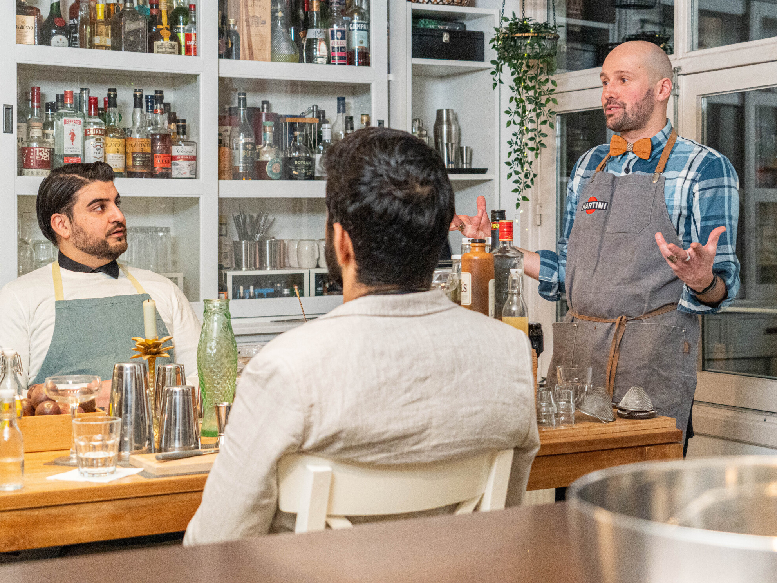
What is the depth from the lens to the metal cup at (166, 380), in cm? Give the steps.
Opposite edges: (159, 364), (158, 410)
Actual size parallel to the image plane ≈ 8.6 cm
Size in the image = √((159 − 158)² + (410 − 364)²) = 46 px
Focal length ≈ 920 px
Depth = focal length × actual size / size in the image = 920 × 8.6 / 46 = 172.0 cm
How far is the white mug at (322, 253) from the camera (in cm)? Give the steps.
Opposite edges: (321, 238), (322, 268)
Actual size parallel to the image plane ≈ 12.2 cm
Size in the image = √((322 − 321)² + (268 − 238)²) = 30 px
Depth = focal length × actual size / size in the image = 920 × 12.2 / 30 = 374.1 cm
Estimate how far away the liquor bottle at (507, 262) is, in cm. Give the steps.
Opposite edges: (498, 221), (502, 311)
Actual size parallel to the image plane ≈ 20.1 cm
Size in the image = √((502 − 498)² + (311 − 221)²) = 90 px
Depth = focal length × actual size / size in the image = 920 × 20.1 / 90 = 205.5 cm
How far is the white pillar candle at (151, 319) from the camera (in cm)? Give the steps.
Opposite edges: (148, 299), (151, 339)
Actual size parallel to the image plane ≈ 8.2 cm
Size in the image = √((151 − 148)² + (339 − 299)²) = 40 px
Depth = focal length × actual size / size in the image = 920 × 8.2 / 40 = 188.6 cm
